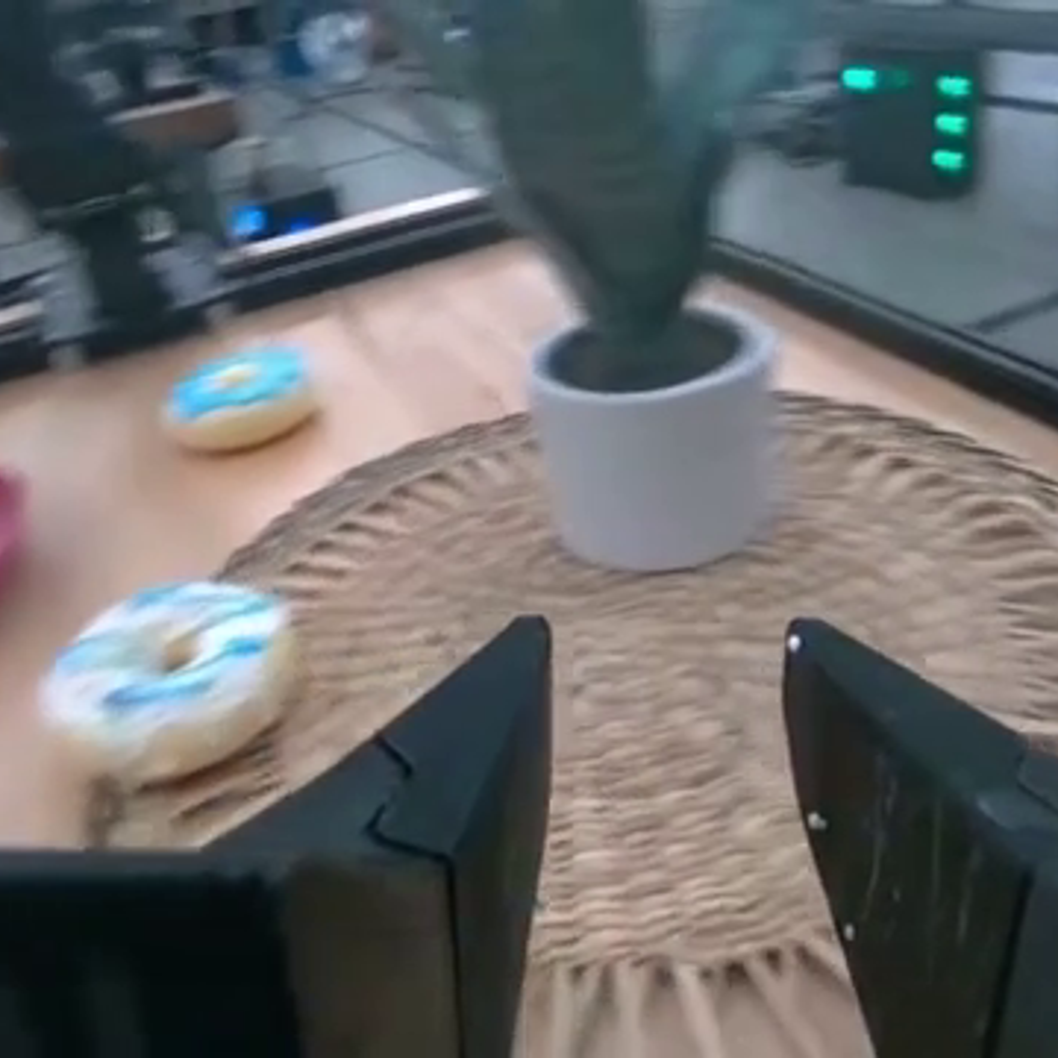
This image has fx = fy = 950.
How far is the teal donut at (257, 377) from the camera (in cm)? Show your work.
Real span: about 7.5 cm
Opposite edges: (172, 397), (303, 365)
Apparent span = sqrt((303 - 172)^2 + (397 - 365)^2) = 135 px
Depth = focal length * real span / apparent span = 950 * 7.5 / 135 = 52.8 cm
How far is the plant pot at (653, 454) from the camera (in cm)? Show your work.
Real span: about 8.9 cm
Opposite edges: (544, 464), (773, 423)
Apparent span = sqrt((773 - 544)^2 + (464 - 423)^2) = 233 px
Depth = focal length * real span / apparent span = 950 * 8.9 / 233 = 36.3 cm
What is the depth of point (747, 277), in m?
0.62
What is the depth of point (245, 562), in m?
0.42
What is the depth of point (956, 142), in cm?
275.7
